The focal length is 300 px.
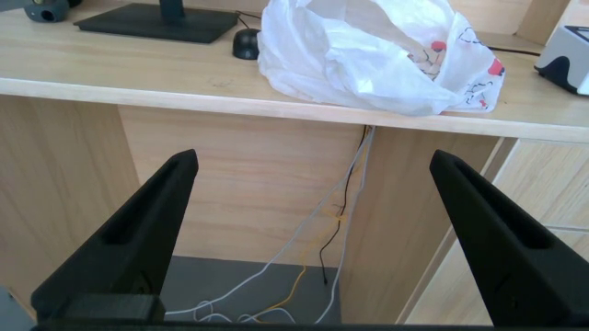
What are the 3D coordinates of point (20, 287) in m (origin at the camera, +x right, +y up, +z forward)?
(-0.616, -0.255, 0.703)

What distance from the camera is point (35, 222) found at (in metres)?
0.69

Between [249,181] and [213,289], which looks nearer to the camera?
[249,181]

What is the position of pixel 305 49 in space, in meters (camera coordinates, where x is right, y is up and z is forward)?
(0.017, 0.136, 0.325)

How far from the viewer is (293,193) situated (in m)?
1.07

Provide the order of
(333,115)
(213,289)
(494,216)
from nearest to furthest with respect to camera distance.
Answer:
(494,216), (333,115), (213,289)

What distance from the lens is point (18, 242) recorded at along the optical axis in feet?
2.18

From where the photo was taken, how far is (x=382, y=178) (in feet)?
2.55

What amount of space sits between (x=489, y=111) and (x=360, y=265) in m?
0.71

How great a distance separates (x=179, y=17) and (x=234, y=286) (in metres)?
1.01

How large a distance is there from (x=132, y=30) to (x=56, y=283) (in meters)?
0.56

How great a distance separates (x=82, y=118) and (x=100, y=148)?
110 millimetres

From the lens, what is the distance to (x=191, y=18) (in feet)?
1.92

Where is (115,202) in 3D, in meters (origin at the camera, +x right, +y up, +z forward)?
(-0.554, -0.086, 0.967)

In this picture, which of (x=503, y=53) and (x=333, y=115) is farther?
(x=503, y=53)

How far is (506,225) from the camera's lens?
0.09m

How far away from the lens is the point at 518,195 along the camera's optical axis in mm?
396

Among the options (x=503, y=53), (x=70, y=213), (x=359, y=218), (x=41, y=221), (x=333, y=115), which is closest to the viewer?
(x=333, y=115)

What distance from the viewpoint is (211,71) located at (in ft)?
1.32

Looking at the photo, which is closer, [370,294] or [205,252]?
[370,294]

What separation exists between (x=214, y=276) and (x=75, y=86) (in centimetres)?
107.2

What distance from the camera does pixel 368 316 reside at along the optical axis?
2.789ft

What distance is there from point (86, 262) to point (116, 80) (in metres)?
0.35
